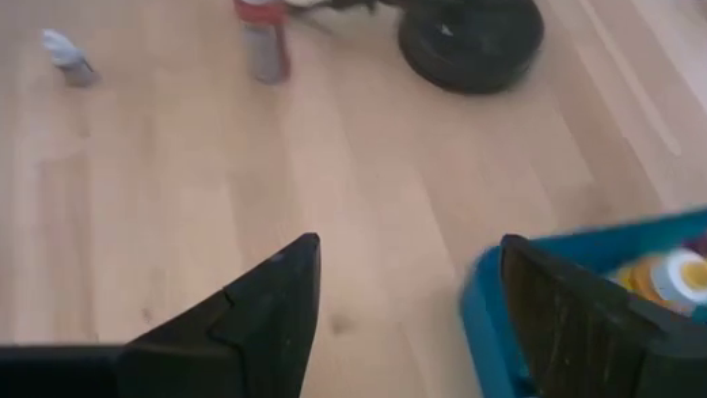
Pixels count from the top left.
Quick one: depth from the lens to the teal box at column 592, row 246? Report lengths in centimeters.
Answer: 27.7 centimeters.
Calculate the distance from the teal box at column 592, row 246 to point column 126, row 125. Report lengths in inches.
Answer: 13.5 inches.
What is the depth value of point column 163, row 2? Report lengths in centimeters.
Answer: 39.0 centimeters.
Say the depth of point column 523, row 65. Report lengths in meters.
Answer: 0.356 meters.
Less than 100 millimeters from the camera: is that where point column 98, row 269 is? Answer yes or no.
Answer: No.
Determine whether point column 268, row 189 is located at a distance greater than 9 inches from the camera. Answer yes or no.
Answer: Yes.
